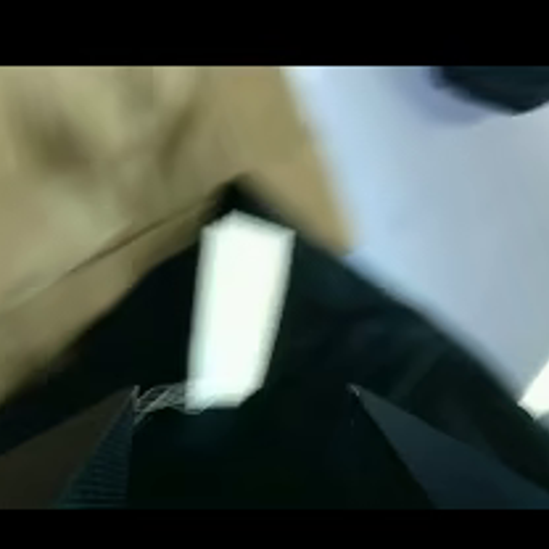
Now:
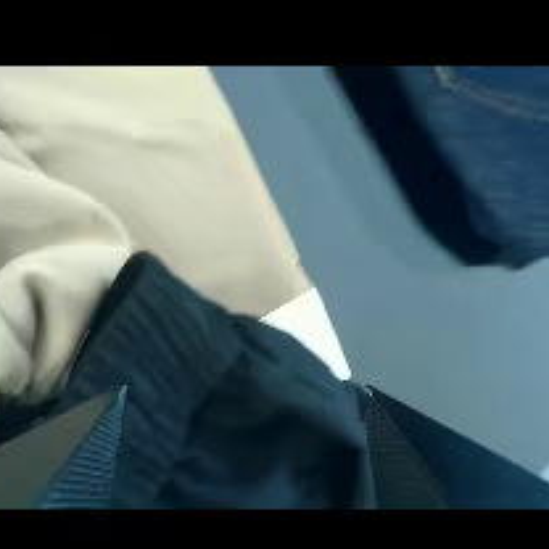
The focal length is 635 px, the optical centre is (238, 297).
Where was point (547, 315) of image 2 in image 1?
[498, 152]
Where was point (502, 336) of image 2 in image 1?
[464, 165]
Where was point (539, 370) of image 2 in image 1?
[489, 195]
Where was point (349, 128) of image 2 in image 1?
out of view
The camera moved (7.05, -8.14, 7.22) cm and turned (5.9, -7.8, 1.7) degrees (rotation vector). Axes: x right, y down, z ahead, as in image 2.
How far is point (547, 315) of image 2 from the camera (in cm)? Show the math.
In image 1: (498, 152)
Lens distortion: small
Corrected for the turn = (498, 152) rotated by (-5.9, 7.8, -1.7) degrees = (595, 203)
Shift in y = 203 - 315 = -112 px
Pixels from centre = 203 - 297 = -94 px
Depth = (focal length · move down - pixels from centre · move ahead) / shift = (635 · (-8.14) - (-94) · 7.22) / (-112) = (-5168.9 - (-678.68)) / (-112) = -4490.22 / (-112) = 40.1 cm
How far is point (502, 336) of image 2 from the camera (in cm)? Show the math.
In image 1: (464, 165)
Lens distortion: small
Corrected for the turn = (464, 165) rotated by (-5.9, 7.8, -1.7) degrees = (559, 218)
Shift in y = 218 - 336 = -118 px
Pixels from centre = 218 - 297 = -79 px
Depth = (focal length · move down - pixels from centre · move ahead) / shift = (635 · (-8.14) - (-79) · 7.22) / (-118) = (-5168.9 - (-570.38)) / (-118) = -4598.52 / (-118) = 39.0 cm
